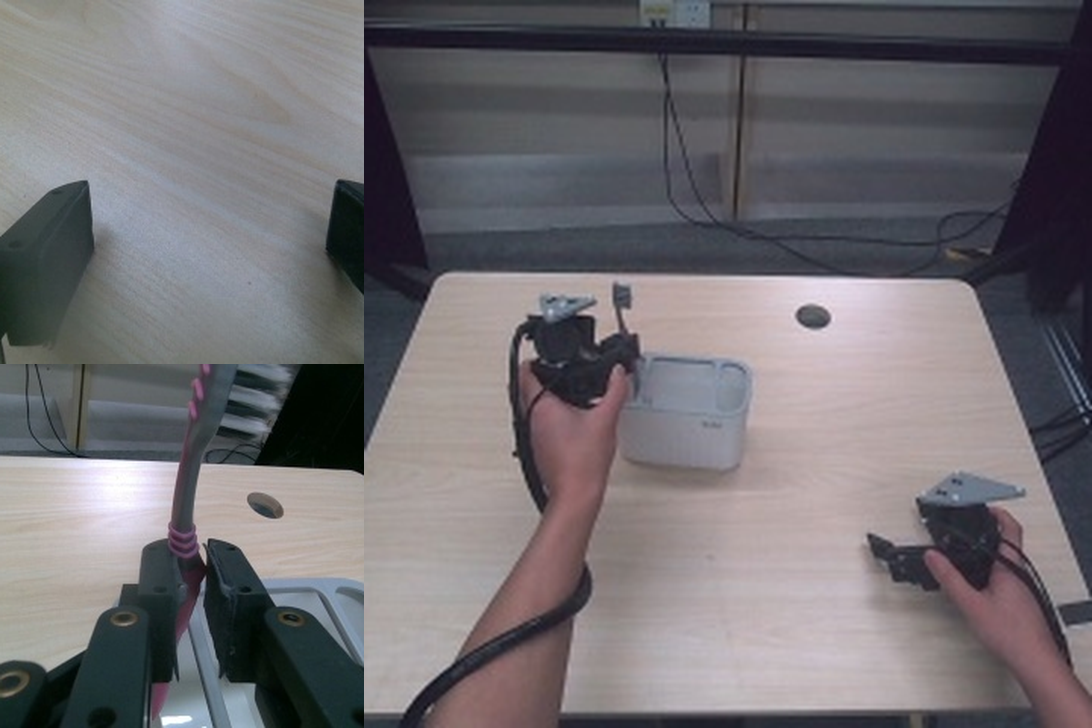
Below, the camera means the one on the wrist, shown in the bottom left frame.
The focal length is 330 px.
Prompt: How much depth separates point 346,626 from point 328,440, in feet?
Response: Looks like 3.8ft.

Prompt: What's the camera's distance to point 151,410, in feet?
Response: Somewhere near 5.6ft.

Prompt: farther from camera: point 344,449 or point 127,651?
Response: Point 344,449 is further.

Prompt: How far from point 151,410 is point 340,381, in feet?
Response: roughly 2.9ft

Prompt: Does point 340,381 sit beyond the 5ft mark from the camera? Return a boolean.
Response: false

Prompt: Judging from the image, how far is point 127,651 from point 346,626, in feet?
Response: My estimate is 0.4ft.

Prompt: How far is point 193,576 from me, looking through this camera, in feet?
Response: I'd say 0.3ft.

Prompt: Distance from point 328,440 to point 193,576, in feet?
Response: About 4.7ft, straight-line.

